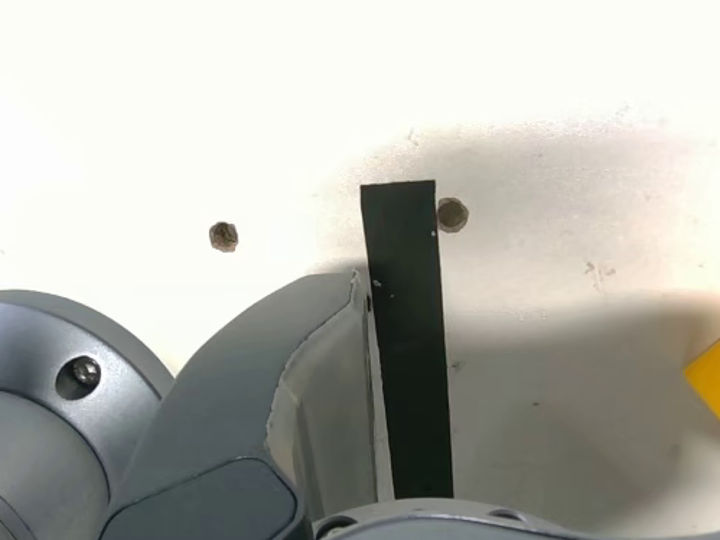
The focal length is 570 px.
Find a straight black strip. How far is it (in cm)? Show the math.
Location: (398, 210)
Opposite edges: (378, 342), (443, 338)
Span in the image = sqrt((443 - 378)^2 + (342 - 338)^2) = 65 px
True span ≈ 1.9 cm
Depth = focal length * true span / span in the image = 570 * 1.9 / 65 = 16.7 cm
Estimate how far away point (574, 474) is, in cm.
18.0
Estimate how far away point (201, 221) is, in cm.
16.0
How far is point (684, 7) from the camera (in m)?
0.13
